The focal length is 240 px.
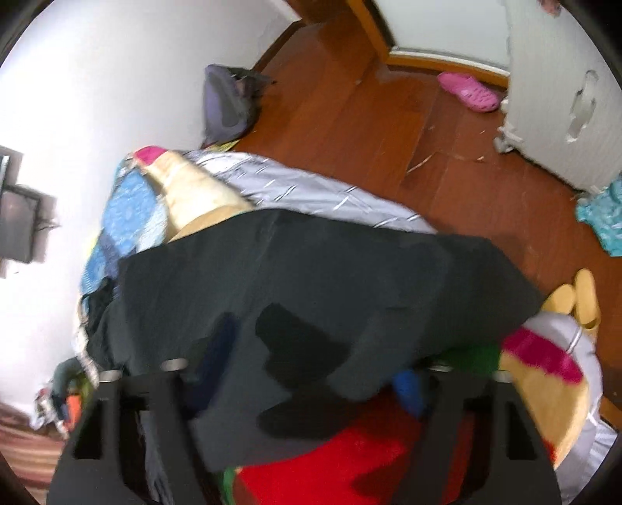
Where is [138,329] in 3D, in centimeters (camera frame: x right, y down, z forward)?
(-13.9, 6.1, 16.0)

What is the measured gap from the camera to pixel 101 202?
0.985 meters

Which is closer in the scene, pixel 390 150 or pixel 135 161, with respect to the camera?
pixel 135 161

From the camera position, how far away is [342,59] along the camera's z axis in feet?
2.972

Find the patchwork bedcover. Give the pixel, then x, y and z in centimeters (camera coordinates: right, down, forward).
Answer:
(127, 210), at (-47.1, -12.6, 51.0)

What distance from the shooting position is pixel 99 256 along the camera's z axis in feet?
1.679

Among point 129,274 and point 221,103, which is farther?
point 221,103

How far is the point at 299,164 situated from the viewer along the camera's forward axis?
907mm

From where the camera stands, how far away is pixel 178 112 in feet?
3.573

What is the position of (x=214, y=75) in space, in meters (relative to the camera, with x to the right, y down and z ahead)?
(-0.454, -0.926, 0.899)

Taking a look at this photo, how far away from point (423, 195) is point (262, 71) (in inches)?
55.17

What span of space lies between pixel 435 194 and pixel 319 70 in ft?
3.052

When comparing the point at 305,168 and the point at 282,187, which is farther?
the point at 305,168

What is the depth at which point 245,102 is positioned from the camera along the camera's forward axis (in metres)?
1.046

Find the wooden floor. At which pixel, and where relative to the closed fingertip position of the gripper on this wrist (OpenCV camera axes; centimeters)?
[389,128], offset (30.3, -49.1, 58.7)

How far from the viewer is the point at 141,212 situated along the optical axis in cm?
49.7

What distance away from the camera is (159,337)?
0.158 m

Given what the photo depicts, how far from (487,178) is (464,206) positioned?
12.7 cm

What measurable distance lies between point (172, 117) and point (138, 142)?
25.0 cm
